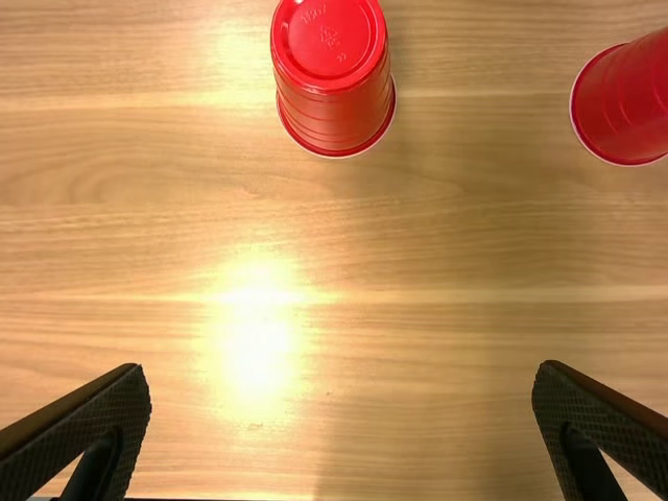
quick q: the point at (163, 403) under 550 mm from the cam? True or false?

true

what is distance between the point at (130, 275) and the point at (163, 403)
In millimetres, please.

about 113 mm

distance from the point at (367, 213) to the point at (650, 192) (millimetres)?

about 227 mm

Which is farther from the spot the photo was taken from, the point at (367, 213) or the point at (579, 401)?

the point at (367, 213)

